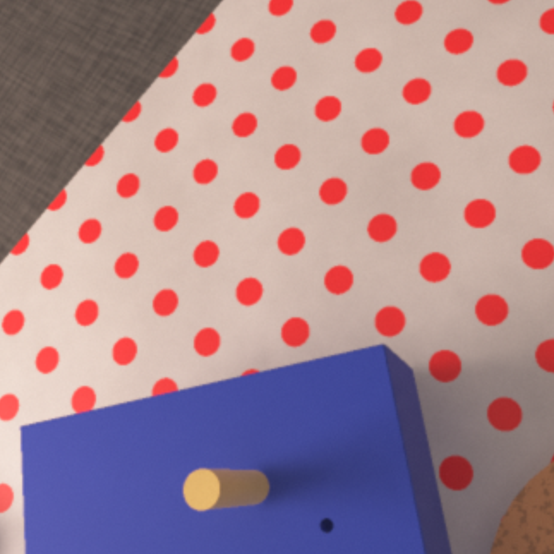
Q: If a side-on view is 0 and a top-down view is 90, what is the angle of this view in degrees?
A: Approx. 65°
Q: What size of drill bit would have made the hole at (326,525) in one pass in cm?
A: Approx. 0.4 cm
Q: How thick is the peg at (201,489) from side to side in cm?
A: Approx. 1.0 cm
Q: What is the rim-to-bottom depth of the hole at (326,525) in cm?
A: Approx. 0.4 cm
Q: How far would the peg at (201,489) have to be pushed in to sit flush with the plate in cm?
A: Approx. 3.5 cm
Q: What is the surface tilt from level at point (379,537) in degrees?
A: Approx. 0°
